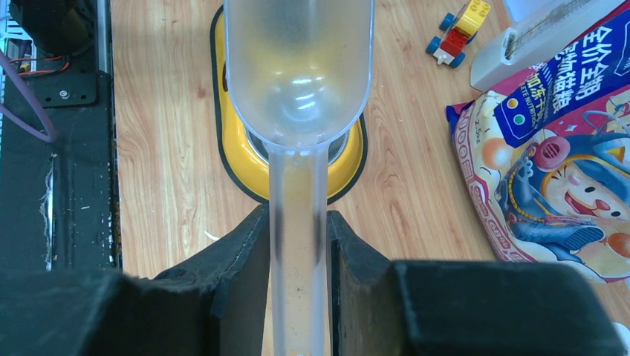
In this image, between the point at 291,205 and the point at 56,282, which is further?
the point at 291,205

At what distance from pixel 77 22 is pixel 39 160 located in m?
0.18

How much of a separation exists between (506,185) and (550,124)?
8.3cm

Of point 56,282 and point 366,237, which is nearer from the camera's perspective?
point 56,282

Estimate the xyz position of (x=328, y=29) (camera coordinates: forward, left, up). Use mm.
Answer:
(114, -6, 53)

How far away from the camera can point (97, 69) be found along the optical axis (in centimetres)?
43.6

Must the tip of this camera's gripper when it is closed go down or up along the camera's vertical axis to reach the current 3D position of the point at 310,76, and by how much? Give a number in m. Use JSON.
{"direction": "up", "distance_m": 0.054}

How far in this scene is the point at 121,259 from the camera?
0.38 m

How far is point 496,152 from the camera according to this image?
379 millimetres

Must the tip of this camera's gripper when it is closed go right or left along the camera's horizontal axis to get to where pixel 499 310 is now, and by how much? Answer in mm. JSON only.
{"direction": "right", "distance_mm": 25}

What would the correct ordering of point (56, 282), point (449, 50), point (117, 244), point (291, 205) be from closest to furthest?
point (56, 282) → point (291, 205) → point (117, 244) → point (449, 50)

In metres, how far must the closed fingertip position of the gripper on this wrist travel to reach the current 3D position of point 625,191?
0.27

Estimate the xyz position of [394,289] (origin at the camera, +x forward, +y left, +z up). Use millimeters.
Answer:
(34, -9, -12)

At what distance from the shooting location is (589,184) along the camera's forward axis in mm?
266

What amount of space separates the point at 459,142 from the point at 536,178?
14.8 centimetres

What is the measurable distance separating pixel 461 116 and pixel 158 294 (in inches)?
19.99

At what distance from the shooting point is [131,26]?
46.9cm

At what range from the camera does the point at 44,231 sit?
0.37 metres

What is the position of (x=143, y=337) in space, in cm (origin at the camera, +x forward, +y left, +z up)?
(3.0, 1.6, -1.5)

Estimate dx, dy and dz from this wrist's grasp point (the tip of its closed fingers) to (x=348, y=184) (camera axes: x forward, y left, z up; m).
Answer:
(0.305, -0.059, 0.006)

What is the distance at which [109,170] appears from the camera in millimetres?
406

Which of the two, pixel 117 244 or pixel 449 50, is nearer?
pixel 117 244

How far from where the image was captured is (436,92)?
0.53 metres

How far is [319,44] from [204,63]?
41.2cm

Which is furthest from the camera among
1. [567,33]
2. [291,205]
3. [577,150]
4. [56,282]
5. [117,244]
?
[567,33]

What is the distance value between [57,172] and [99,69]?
15.5 centimetres

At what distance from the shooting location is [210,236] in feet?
1.32
